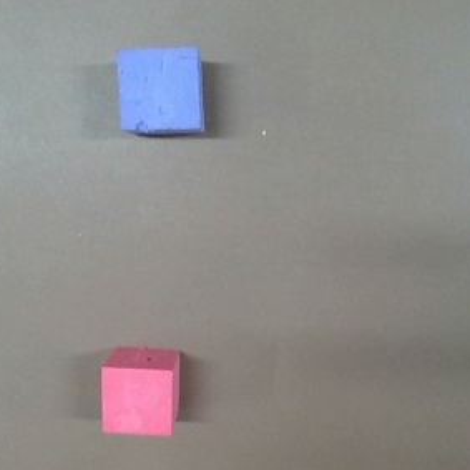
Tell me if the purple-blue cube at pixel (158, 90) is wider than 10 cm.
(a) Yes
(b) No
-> b
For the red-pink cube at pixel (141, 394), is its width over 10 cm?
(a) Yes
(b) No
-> b
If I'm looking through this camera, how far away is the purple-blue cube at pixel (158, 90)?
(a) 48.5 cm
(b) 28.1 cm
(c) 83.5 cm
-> a
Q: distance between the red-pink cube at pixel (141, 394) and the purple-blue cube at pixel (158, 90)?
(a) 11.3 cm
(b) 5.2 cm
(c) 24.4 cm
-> c
